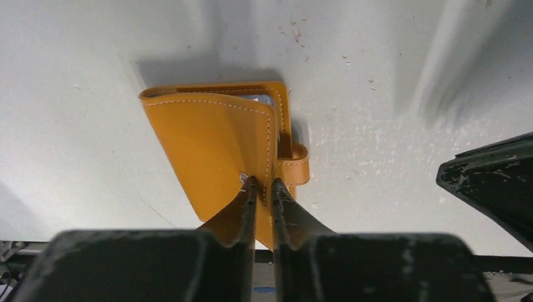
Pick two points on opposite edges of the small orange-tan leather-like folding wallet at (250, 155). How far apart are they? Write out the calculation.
Real size ≈ 7.2 cm
Edge pixels: (178, 179), (292, 142)
Apparent size = √((292 − 178)² + (179 − 142)²) = 120 px
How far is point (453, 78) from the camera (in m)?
0.124
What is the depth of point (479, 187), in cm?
11.4
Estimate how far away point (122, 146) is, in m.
0.177
